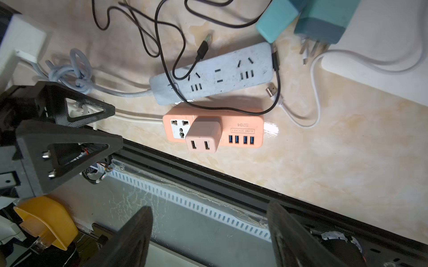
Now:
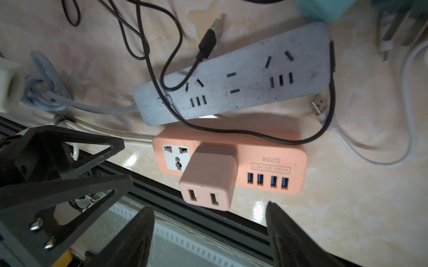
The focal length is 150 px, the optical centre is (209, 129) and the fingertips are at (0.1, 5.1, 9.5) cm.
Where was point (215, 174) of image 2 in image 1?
[207, 131]
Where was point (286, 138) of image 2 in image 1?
[253, 111]
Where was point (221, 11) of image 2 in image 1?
[211, 28]
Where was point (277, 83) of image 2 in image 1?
[244, 76]
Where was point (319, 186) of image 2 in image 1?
[276, 146]
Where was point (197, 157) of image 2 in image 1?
[195, 123]
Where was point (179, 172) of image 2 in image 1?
[182, 139]
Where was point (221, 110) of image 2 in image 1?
[211, 93]
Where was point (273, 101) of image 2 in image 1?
[243, 87]
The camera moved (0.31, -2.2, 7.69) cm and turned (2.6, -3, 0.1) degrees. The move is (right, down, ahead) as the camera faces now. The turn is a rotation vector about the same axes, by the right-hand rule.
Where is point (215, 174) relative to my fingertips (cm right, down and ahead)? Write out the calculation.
In image 1: (207, 131)
Lens distortion: small, but non-square pixels can throw off triangulation
Estimated depth ≈ 11.5 cm
Right of the camera ≈ 0.4 cm
Down from the camera ≈ 3.2 cm
Offset = (right, down, depth) - fingertips = (0.4, 3.2, 11.5) - (0.1, 5.1, 9.5) = (0.3, -1.9, 2.0) cm
Would the fingertips close on that exact spot? no
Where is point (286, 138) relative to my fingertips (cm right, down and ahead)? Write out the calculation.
In image 1: (253, 111)
Lens distortion: small
With the camera's turn undone = (253, 111) rotated by (-2.6, 3, -0.1) degrees = (261, 118)
Disparity in x = 261 - 286 = -25 px
Pixels from centre = 261 - 209 = 52 px
Depth = (focal length · move right - pixels from centre · move ahead) / disparity = (150 · 0.31 - 52 · 7.69) / (-25) = (46.5 - 399.88) / (-25) = -353.38 / (-25) = 14.1 cm
Right of the camera = (x - centre x) · depth / focal length = (286 - 209) · 14.1 / 150 = 7.2 cm
Down from the camera = (y - centre y) · depth / focal length = (138 - 129) · 14.1 / 150 = 0.8 cm
Offset = (right, down, depth) - fingertips = (7.2, 0.8, 14.1) - (0.1, 5.1, 9.5) = (7.1, -4.3, 4.6) cm
Would the fingertips close on that exact spot? no
